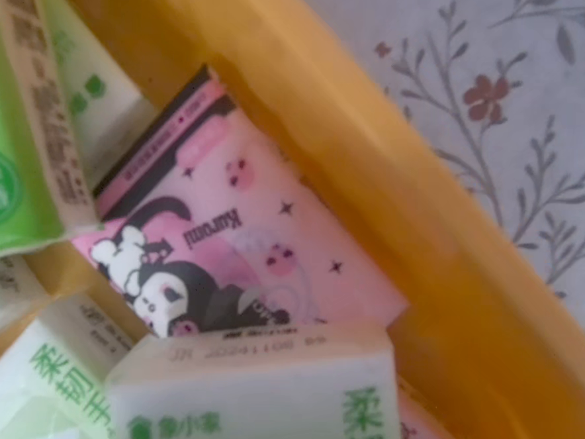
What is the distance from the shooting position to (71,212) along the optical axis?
0.09 meters

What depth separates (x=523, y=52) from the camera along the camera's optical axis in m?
0.13

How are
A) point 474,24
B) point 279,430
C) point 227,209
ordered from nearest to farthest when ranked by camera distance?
point 279,430 → point 227,209 → point 474,24

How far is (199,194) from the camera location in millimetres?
103

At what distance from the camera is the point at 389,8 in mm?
133

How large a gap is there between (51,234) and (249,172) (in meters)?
0.04

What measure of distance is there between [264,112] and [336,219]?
30mm

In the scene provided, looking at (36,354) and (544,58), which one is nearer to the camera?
(36,354)

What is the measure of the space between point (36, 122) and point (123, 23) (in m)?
0.06

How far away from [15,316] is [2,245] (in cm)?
5.2

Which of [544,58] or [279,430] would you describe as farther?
[544,58]

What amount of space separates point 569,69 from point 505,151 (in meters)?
0.03

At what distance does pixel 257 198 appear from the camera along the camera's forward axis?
4.08 inches

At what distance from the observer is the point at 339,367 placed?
0.07 meters

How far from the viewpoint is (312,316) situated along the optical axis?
0.10 metres

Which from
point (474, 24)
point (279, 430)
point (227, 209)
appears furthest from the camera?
point (474, 24)

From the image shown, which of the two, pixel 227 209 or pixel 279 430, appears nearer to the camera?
pixel 279 430

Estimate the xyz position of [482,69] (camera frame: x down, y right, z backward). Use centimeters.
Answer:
(-4.0, 5.5, -13.4)

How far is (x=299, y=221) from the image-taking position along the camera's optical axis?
105mm

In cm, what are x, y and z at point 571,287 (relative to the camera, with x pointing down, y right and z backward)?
(2.0, 8.5, -13.6)

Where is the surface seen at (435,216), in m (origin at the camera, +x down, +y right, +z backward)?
(0.000, 0.022, -0.071)

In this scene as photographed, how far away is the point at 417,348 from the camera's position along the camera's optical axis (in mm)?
125

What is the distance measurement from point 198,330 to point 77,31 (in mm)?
70
